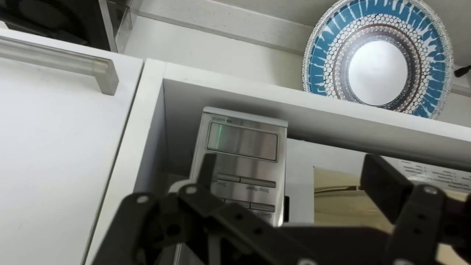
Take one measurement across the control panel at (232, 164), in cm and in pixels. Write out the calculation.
Physical size ≈ 8.7 cm
Endpoints: (193, 157), (285, 174)
Size in the image = √((285 − 193)² + (174 − 157)²) = 94 px
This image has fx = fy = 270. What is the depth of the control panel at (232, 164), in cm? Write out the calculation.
Depth = focal length × physical size / size in the image = 270 × 8.7 / 94 = 25.0 cm
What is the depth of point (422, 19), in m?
0.686
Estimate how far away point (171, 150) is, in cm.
43.9
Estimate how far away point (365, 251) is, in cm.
8.5
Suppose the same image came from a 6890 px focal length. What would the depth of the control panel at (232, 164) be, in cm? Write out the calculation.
Depth = focal length × physical size / size in the image = 6890 × 8.7 / 94 = 637.7 cm
